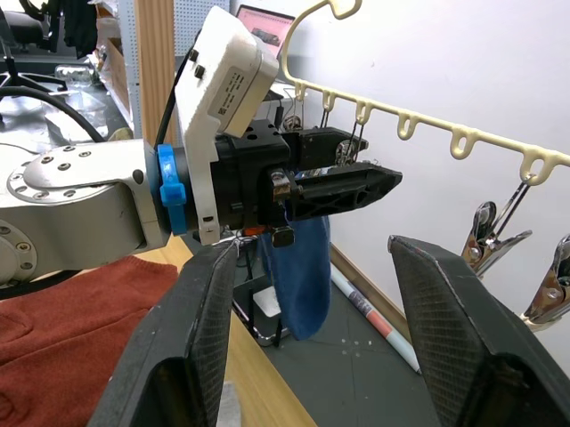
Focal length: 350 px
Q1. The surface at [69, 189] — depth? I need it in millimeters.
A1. It's roughly 153 mm from the lens.

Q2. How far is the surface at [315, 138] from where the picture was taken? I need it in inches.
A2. It's roughly 8.4 in from the lens.

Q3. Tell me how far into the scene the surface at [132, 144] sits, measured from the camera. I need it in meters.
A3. That's 0.174 m.

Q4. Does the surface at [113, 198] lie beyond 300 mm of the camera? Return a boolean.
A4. False

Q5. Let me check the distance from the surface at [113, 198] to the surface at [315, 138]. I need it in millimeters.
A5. They're about 119 mm apart.

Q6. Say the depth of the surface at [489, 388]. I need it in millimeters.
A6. 61 mm, roughly.

